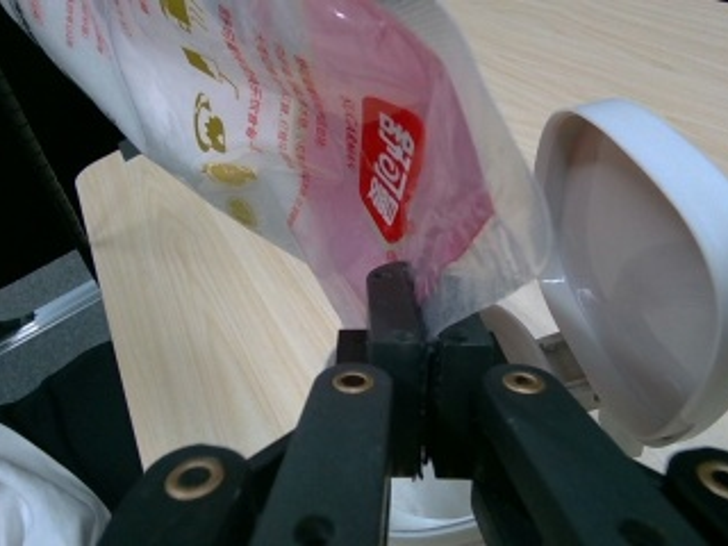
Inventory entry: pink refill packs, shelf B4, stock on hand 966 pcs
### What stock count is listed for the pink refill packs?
The listed stock on hand is 966 pcs.

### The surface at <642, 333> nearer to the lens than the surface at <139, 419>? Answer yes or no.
Yes.

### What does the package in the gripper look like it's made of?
Thin, flexible plastic film

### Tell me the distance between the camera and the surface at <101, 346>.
47.8 cm.

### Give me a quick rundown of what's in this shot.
A black gripper is holding a pink and clear plastic package with red and gold printing over a light wood-grain tabletop. A white container with its rounded lid flipped open sits beneath and to the right. Dark items, some white fabric and a patch of grey floor show along the left side.

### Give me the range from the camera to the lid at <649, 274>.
10.7 cm.

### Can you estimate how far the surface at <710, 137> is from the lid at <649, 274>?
30.7 cm.

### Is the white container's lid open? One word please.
Yes

